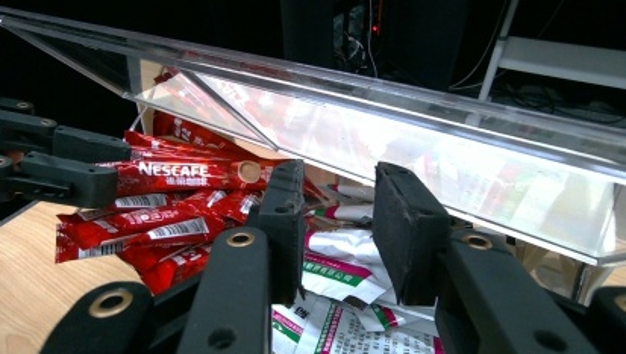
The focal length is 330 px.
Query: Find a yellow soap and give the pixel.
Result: No yellow soap in view, so I can't say.
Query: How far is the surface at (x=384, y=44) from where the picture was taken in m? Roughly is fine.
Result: Approximately 1.9 meters
